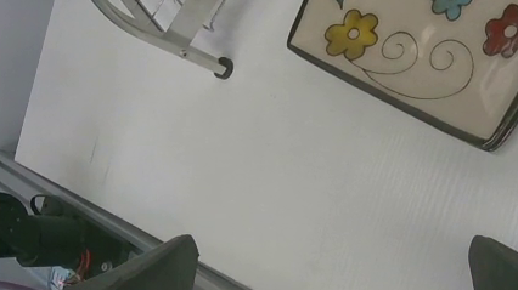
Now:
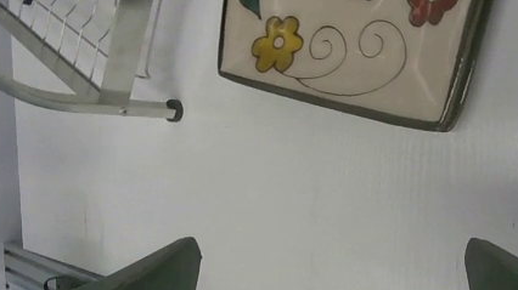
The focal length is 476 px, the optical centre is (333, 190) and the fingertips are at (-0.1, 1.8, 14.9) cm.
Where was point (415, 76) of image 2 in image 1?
[476, 96]
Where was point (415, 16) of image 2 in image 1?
[489, 45]
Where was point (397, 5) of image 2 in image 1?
[475, 32]
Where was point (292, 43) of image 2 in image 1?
[366, 37]
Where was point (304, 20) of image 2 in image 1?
[384, 20]
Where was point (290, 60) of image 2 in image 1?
[360, 51]
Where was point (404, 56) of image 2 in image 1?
[469, 77]
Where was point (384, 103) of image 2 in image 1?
[441, 112]
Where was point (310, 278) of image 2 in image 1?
[317, 254]
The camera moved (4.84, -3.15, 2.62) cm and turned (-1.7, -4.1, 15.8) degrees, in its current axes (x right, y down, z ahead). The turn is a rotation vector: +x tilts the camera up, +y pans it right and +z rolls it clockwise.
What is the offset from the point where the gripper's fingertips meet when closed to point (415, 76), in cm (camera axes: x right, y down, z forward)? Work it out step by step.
Match in image 1: (476, 96)
Lens distortion: small
Corrected for the turn = (476, 96) rotated by (1.7, 4.1, -15.8) degrees = (481, 38)
Parallax in x = 481 − 415 = 66 px
Pixels from centre = 481 − 333 = 148 px
Depth = (focal length × move right − pixels from centre × move ahead) / parallax = (476 × 4.84 − 148 × 2.62) / 66 = (2303.84 − 387.76) / 66 = 1916.08 / 66 = 29.0 cm
Right of the camera = (x − centre x) × depth / focal length = (415 − 333) × 29.0 / 476 = 5.0 cm
Down from the camera = (y − centre y) × depth / focal length = (76 − 190) × 29.0 / 476 = -6.9 cm
From the fingertips = (right, down, depth) − fingertips = (5.0, -6.9, 29.0) − (-0.1, 1.8, 14.9) = (5.1, -8.7, 14.1) cm
Would the fingertips close on that exact spot? no
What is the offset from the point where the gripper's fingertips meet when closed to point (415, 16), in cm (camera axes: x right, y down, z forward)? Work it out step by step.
Match in image 1: (489, 45)
Lens distortion: small
Corrected for the turn = (489, 45) rotated by (1.7, 4.1, -15.8) degrees = (480, -17)
Parallax in x = 480 − 415 = 65 px
Pixels from centre = 480 − 333 = 147 px
Depth = (focal length × move right − pixels from centre × move ahead) / parallax = (476 × 4.84 − 147 × 2.62) / 65 = (2303.84 − 385.14) / 65 = 1918.7 / 65 = 29.5 cm
Right of the camera = (x − centre x) × depth / focal length = (415 − 333) × 29.5 / 476 = 5.1 cm
Down from the camera = (y − centre y) × depth / focal length = (16 − 190) × 29.5 / 476 = -10.8 cm
From the fingertips = (right, down, depth) − fingertips = (5.1, -10.8, 29.5) − (-0.1, 1.8, 14.9) = (5.2, -12.6, 14.6) cm
Would the fingertips close on that exact spot? no
